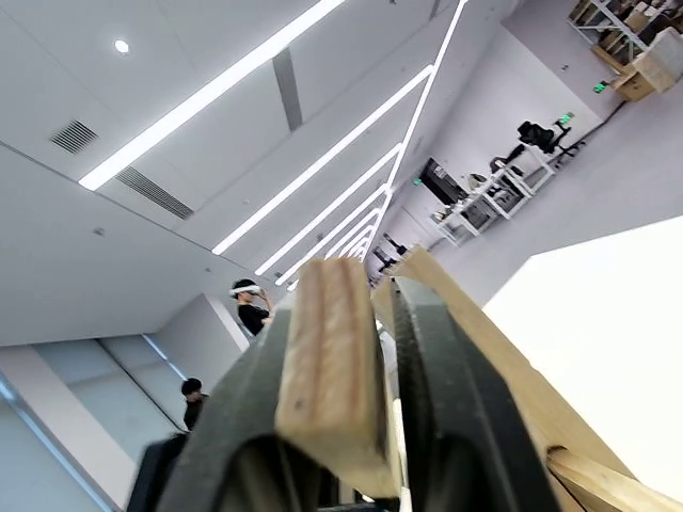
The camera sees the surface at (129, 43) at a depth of one hundred sixty-two centimetres.
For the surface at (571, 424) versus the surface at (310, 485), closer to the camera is the surface at (310, 485).
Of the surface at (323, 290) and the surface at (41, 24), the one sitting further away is the surface at (41, 24).
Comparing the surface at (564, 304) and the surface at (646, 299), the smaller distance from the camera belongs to the surface at (646, 299).
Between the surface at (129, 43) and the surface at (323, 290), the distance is two hundred twenty-three centimetres.
